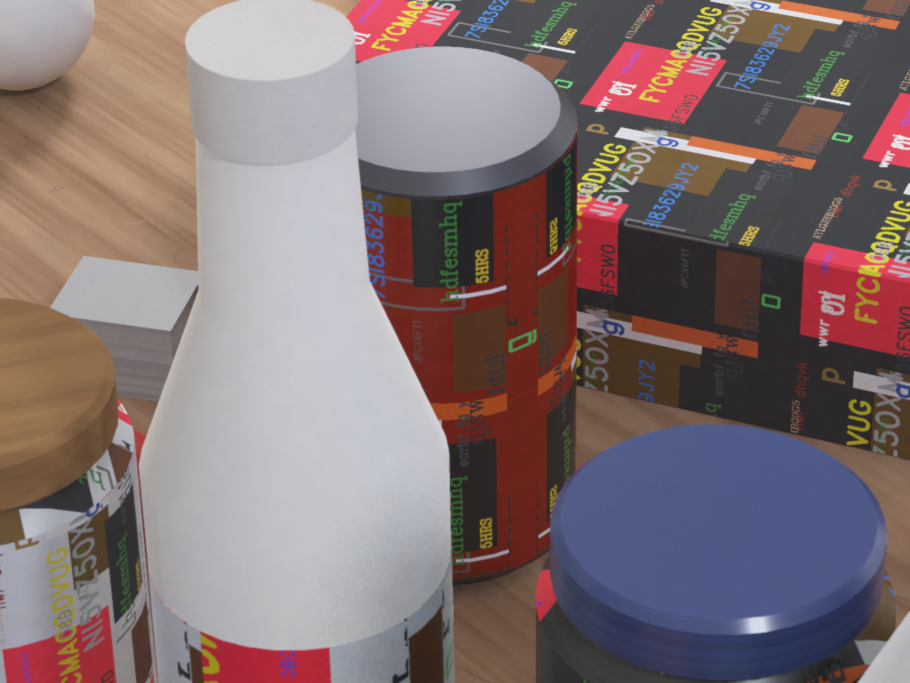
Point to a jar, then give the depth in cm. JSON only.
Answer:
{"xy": [713, 565], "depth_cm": 60.4}

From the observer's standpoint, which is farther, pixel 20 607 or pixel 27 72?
pixel 27 72

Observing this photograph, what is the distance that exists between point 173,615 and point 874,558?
5.30 inches

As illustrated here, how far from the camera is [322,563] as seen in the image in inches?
23.51

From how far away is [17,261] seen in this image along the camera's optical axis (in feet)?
3.050

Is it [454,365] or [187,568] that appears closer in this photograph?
[187,568]

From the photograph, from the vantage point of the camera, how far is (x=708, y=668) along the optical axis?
0.595 metres

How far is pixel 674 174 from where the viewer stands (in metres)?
0.855

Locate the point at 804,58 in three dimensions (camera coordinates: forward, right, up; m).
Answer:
(0.905, 0.099, 0.080)

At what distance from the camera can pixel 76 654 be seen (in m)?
0.714

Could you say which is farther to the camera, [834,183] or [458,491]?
[834,183]

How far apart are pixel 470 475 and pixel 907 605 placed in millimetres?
114

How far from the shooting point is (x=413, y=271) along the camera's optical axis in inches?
29.38

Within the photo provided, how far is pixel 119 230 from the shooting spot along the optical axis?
0.942 m

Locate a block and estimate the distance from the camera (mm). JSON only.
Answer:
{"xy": [132, 317], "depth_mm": 862}

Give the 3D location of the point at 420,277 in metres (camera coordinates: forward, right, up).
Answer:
(0.747, -0.008, 0.015)

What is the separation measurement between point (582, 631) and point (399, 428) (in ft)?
0.172

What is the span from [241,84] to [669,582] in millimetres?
126

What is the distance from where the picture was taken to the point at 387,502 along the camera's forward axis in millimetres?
599
